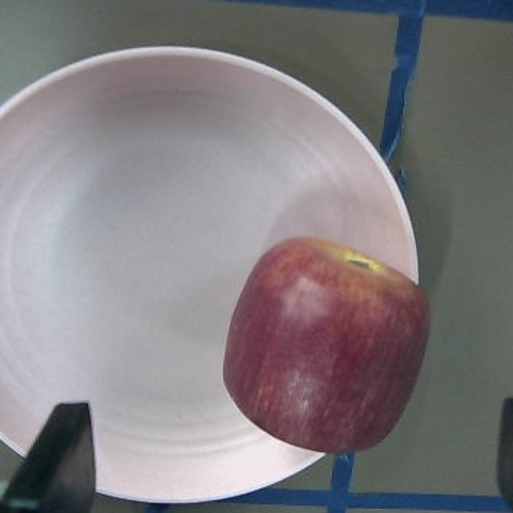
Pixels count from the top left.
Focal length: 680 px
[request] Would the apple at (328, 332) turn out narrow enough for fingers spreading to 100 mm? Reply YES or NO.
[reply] YES
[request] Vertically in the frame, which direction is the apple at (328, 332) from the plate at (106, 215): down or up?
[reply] down
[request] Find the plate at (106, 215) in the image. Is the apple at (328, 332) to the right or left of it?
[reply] right
